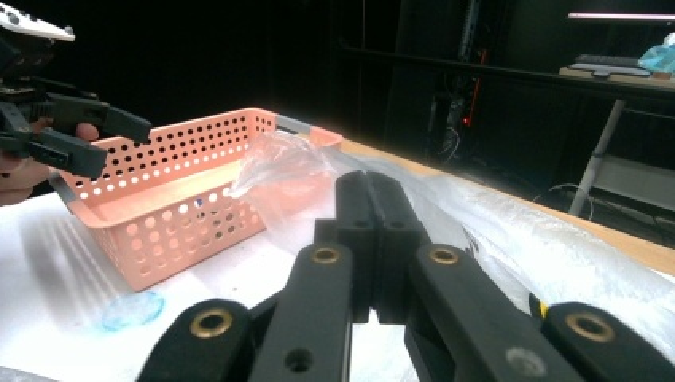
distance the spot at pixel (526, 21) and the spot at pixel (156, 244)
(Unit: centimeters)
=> Best guess: 184.6 centimeters.
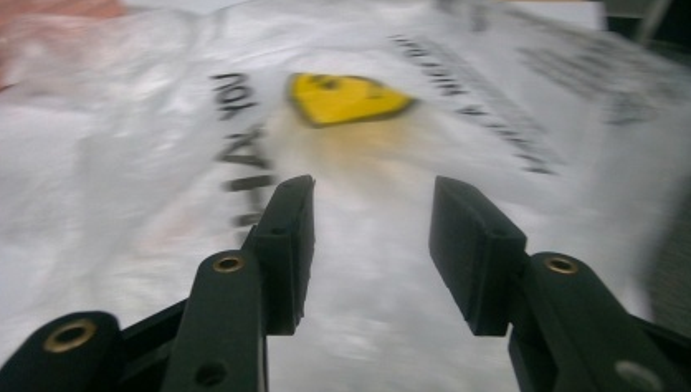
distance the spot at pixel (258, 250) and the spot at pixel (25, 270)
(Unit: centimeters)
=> Best guess: 18.8 centimeters.
